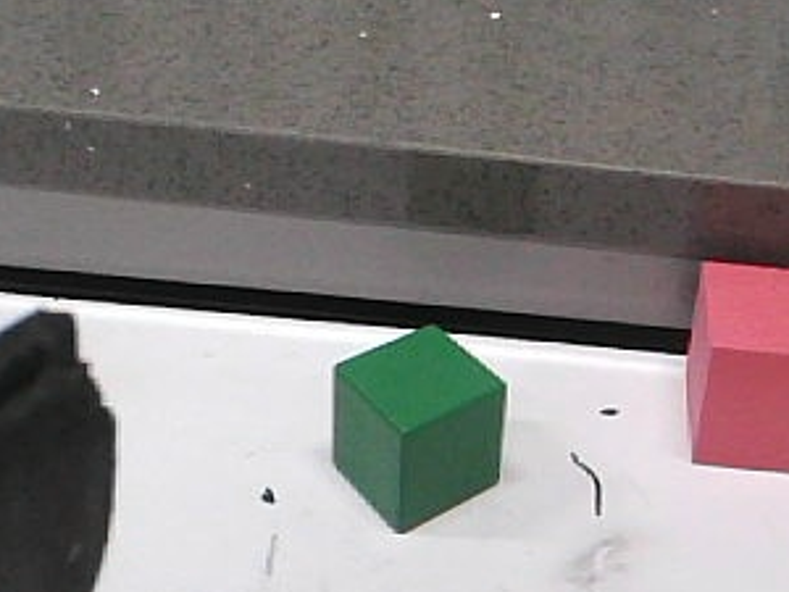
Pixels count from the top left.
Estimate the distance that separates the pink cube at (771, 345) and the green cube at (416, 401). Answer in centimeters. Reply in plain English.
The distance of the pink cube at (771, 345) from the green cube at (416, 401) is about 13.9 cm.

For a two-finger grasp, how wide is the green cube at (416, 401)? Answer in centimeters. Reply in plain English.
The green cube at (416, 401) is roughly 7.5 cm across.

